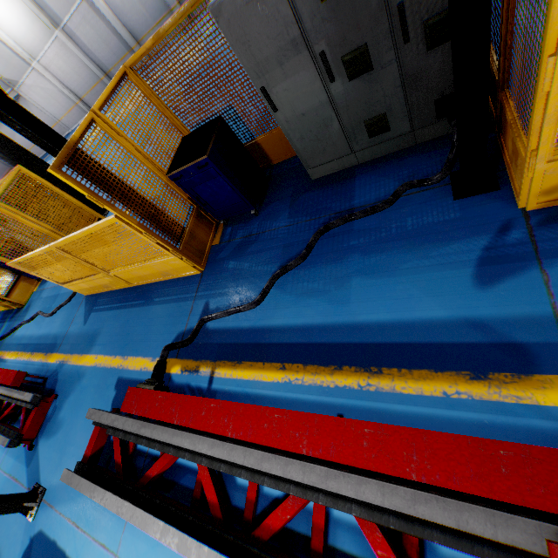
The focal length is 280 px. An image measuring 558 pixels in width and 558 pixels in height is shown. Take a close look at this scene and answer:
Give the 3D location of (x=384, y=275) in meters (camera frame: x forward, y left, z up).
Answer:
(2.83, -1.08, 0.04)

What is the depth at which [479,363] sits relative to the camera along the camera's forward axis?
211cm

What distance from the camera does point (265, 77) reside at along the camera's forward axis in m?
2.93

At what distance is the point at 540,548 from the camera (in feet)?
4.42

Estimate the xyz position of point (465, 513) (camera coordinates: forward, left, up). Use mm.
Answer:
(1530, -1021, -1284)

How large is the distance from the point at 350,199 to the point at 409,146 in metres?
0.92

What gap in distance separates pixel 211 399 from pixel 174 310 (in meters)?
2.29

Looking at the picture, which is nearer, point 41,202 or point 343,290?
point 343,290

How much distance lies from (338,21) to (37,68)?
28598mm

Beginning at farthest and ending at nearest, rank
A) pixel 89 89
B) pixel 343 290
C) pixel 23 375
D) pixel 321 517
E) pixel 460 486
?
pixel 89 89 > pixel 23 375 > pixel 343 290 > pixel 321 517 > pixel 460 486

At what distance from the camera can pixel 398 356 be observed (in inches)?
95.3

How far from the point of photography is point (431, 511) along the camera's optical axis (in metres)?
1.60

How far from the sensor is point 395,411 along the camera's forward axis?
2.25 metres

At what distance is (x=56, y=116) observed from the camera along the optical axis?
945 inches

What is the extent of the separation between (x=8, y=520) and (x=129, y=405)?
11.9 ft

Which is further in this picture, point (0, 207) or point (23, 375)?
point (0, 207)

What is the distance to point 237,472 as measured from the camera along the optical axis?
7.84ft

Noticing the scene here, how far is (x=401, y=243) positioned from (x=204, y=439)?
8.98 feet

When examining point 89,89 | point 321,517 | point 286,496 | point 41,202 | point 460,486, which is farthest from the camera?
point 89,89

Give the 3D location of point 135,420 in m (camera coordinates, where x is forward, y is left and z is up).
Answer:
(3.23, 1.66, -1.64)

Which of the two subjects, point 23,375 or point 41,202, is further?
point 41,202

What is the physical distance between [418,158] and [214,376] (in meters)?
3.57

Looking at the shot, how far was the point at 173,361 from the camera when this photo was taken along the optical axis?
3.93 m
